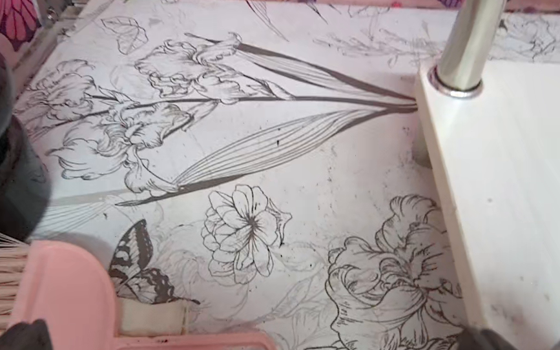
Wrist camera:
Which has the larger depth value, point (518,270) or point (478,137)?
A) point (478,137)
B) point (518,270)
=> A)
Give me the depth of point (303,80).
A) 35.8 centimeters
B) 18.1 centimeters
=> A)
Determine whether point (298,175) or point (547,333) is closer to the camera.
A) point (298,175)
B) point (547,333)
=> B)
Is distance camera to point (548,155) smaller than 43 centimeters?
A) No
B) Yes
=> B)
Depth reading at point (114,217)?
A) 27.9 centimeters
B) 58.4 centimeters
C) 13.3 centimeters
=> A)
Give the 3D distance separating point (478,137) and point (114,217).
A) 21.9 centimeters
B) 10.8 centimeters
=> A)
